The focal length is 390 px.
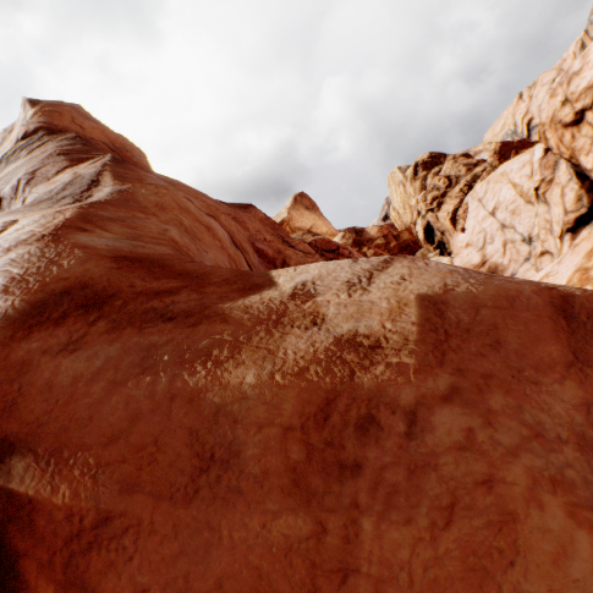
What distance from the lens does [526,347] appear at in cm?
275

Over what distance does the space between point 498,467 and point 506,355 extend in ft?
2.71

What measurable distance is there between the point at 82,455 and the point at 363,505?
1.71 metres

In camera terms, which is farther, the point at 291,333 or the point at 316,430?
the point at 291,333

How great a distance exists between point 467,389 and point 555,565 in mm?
910

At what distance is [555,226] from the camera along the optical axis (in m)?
25.6

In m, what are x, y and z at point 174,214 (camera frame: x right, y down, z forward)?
(-1.92, -1.27, 6.01)

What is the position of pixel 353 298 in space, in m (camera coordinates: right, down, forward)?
(0.43, 0.03, 3.10)

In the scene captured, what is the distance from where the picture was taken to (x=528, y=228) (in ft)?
120

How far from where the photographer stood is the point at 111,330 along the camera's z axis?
115 inches

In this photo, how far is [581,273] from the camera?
2190 cm

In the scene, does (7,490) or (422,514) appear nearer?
(422,514)

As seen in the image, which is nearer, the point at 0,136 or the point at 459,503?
the point at 459,503

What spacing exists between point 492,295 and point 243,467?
218 centimetres

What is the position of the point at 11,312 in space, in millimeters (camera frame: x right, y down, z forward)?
(-2359, 132, 3035)

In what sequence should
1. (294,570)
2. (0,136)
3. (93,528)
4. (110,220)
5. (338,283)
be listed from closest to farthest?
(294,570), (93,528), (338,283), (110,220), (0,136)

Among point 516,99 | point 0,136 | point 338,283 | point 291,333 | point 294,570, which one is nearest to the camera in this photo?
point 294,570

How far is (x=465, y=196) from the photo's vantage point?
4666 cm

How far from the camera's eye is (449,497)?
2.07 m

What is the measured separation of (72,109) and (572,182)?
85.9 feet

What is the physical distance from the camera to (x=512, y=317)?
291 cm

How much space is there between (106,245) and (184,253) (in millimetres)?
1144

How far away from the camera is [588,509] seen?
2.10 m
